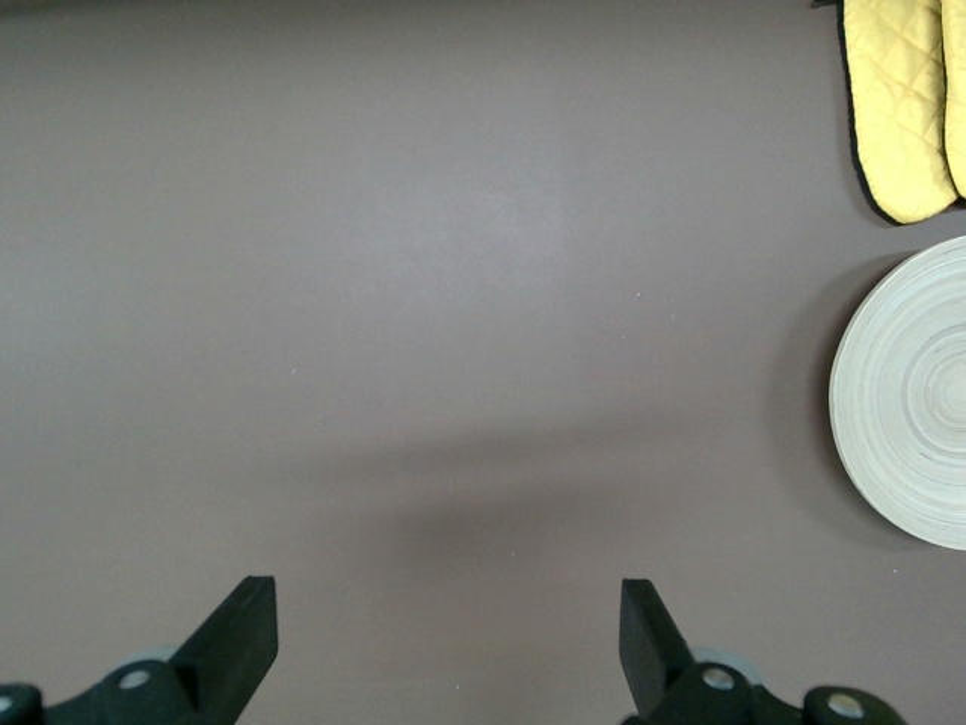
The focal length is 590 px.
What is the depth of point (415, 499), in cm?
57.1
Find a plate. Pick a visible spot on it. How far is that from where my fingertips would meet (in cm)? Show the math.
Where the fingertips would meet: at (451, 590), depth ≈ 16.4 cm
Plate: at (897, 391), depth ≈ 54.9 cm
Ahead = object depth - fingertip depth = 54.9 - 16.4 = 38.5 cm
Right of the fingertips ≈ 39.9 cm
Down from the fingertips ≈ -4.1 cm
Distance = √(ahead² + right² + down²) = √(38.5² + 39.9² + (-4.1)²) = 55.6 cm
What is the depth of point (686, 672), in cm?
10.9
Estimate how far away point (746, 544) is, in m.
0.579
